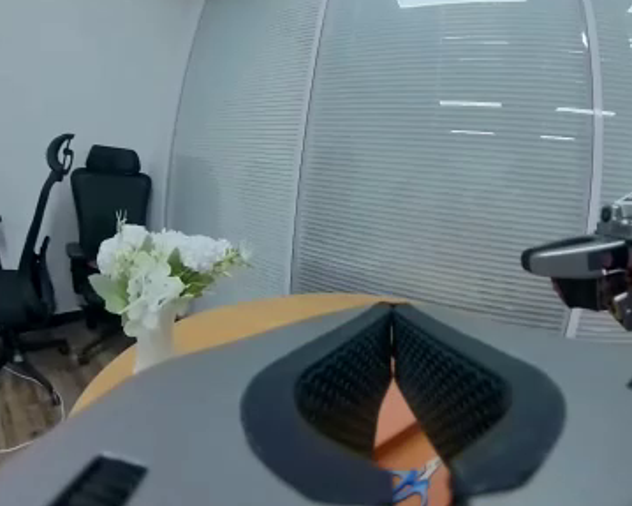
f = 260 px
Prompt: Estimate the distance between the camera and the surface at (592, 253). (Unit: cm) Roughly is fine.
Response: 18 cm.

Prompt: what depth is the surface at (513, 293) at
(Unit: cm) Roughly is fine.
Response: 74 cm.

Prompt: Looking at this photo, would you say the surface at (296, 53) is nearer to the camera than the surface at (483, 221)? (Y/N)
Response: N.

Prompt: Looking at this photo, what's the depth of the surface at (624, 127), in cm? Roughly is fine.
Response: 41 cm.

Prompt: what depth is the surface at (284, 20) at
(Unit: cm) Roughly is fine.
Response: 102 cm.

